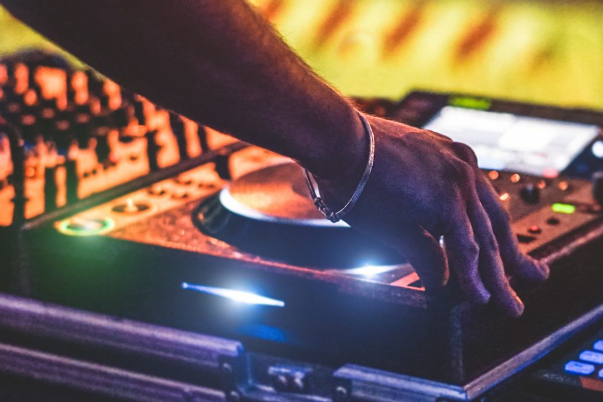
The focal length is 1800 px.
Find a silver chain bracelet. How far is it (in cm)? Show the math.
Pixel: (354, 192)
Endpoints: (322, 215), (372, 126)
Apparent span = √((372 − 322)² + (215 − 126)²) = 102 px
Real span ≈ 6.2 cm
Depth = focal length × real span / apparent span = 1800 × 6.2 / 102 = 109.4 cm
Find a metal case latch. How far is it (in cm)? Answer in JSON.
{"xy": [286, 392], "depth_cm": 120.8}
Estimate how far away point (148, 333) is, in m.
1.24
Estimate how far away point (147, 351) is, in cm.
124.9
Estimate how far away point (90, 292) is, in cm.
127.5
